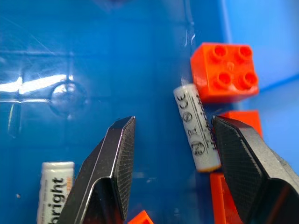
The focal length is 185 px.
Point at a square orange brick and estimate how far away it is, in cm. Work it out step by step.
Position in the image: (223, 71)
Edge pixels: (223, 43), (225, 102)
Apparent size = sqrt((225 - 223)^2 + (102 - 43)^2) = 59 px
Physical size: about 3.4 cm
Distance from the camera = focal length * physical size / apparent size = 185 * 3.4 / 59 = 10.7 cm
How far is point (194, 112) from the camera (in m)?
0.104
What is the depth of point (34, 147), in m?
0.099
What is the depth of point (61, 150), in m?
0.101
